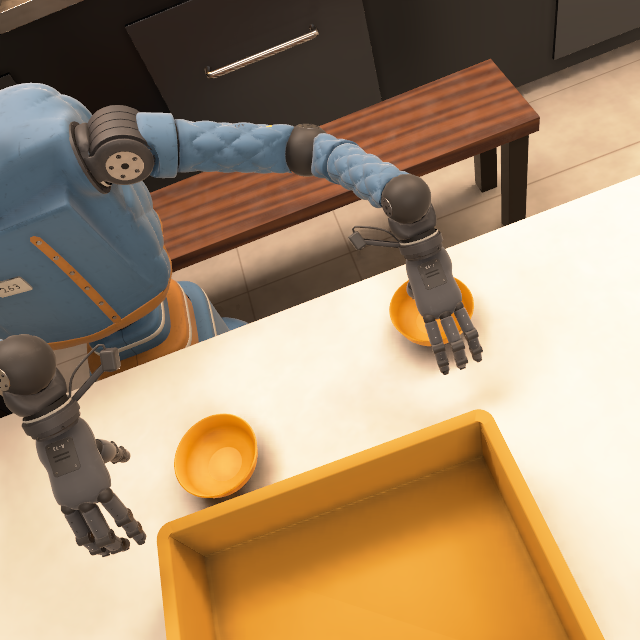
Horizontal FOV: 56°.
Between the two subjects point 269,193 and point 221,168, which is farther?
point 269,193

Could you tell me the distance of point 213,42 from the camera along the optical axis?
1924 mm

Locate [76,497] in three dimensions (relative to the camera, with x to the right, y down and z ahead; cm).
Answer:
(-28.4, 20.7, 70.7)

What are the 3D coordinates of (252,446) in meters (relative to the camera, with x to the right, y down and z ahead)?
(-0.110, 0.205, 0.985)

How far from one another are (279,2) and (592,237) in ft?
4.320

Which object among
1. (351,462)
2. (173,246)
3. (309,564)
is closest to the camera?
(351,462)

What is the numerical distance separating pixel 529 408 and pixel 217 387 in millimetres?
530

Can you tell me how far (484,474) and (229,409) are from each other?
1.444 ft

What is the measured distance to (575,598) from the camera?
0.662 metres

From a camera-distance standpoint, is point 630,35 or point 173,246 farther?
point 630,35

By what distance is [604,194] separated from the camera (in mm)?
1114

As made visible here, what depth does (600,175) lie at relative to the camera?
6.919ft

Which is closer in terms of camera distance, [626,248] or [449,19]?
[626,248]

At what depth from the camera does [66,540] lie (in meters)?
0.997

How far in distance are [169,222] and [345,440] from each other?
1.089m

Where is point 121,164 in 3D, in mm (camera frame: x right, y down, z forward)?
(-325, -255, 994)

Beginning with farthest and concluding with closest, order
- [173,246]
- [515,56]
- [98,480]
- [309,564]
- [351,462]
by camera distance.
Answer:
[515,56], [173,246], [309,564], [351,462], [98,480]

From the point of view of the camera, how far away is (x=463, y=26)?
212.5 centimetres

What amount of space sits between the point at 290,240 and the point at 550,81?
4.046 ft

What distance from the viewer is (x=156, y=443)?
3.468ft

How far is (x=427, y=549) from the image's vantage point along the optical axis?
33.20 inches

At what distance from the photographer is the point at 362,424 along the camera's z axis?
0.980 meters

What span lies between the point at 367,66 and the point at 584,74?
929 mm
